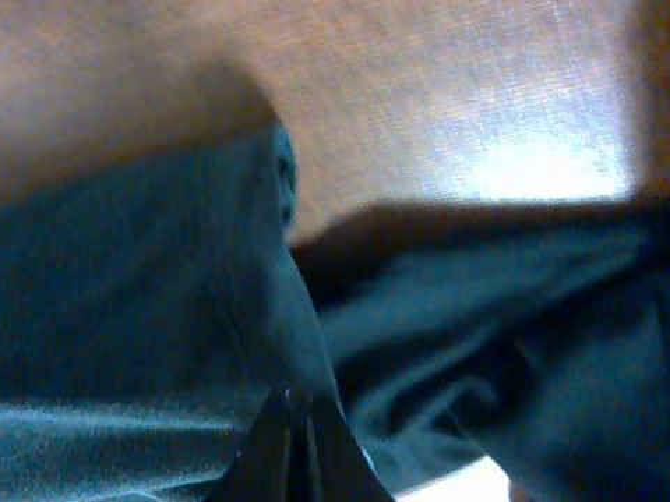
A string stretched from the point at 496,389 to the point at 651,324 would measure 2 in.
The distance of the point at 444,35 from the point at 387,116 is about 1 in.
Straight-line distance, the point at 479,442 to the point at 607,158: 4 in.
